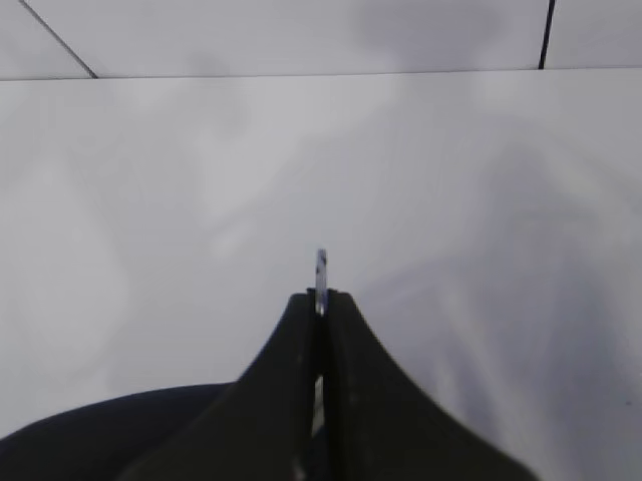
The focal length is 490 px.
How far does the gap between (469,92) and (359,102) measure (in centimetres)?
8.2

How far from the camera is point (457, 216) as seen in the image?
1.048 feet

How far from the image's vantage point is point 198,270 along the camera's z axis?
1.158 feet

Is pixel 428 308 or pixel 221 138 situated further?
pixel 221 138

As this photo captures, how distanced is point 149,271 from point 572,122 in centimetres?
31.1

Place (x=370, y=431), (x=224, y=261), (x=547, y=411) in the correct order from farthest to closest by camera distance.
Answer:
1. (x=224, y=261)
2. (x=547, y=411)
3. (x=370, y=431)

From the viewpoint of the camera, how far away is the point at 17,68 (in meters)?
0.493

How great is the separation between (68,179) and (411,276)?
12.07 inches

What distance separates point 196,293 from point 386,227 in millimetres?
140

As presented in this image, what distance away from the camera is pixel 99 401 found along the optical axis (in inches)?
12.77

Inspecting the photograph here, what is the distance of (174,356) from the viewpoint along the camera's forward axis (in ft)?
1.078

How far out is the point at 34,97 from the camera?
19.32 inches

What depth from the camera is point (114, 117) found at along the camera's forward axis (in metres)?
0.448

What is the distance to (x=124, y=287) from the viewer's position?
363 mm

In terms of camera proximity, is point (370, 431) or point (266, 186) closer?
point (370, 431)

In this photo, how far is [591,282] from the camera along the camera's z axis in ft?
0.919

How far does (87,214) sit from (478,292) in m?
0.308

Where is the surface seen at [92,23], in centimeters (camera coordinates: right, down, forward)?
(-19.0, -16.4, 40.9)

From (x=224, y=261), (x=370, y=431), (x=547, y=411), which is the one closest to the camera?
(x=370, y=431)

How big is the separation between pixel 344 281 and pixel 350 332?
0.740 feet

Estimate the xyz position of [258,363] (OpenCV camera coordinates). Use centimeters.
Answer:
(-1.1, 2.5, 8.6)

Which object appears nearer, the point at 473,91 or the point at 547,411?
the point at 547,411

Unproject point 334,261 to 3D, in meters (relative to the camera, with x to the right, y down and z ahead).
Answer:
(0.008, 0.026, 0.329)
